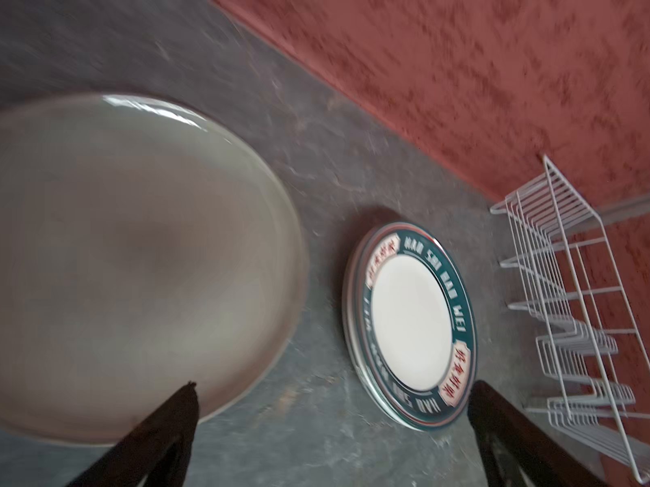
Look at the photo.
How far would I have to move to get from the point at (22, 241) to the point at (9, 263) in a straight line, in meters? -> 0.013 meters
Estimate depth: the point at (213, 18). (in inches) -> 11.4 inches
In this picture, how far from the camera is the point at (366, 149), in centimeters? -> 38.0 centimeters
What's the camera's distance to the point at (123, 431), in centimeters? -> 15.0 centimeters
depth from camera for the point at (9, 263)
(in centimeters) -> 15.7 centimeters
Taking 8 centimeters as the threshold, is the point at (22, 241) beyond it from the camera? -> Yes
